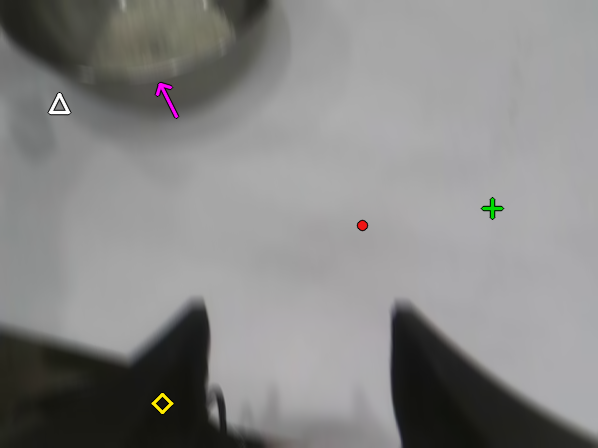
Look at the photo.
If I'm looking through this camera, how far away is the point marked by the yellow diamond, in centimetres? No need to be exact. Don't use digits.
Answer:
Eight centimetres
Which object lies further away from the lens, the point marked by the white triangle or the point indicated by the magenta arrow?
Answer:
The point marked by the white triangle
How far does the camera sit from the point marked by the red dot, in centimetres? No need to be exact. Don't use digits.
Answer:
Thirty-two centimetres
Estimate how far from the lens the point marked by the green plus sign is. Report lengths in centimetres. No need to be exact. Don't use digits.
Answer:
Thirty-two centimetres
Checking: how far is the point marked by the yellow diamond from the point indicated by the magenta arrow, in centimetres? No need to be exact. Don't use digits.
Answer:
Twenty-six centimetres
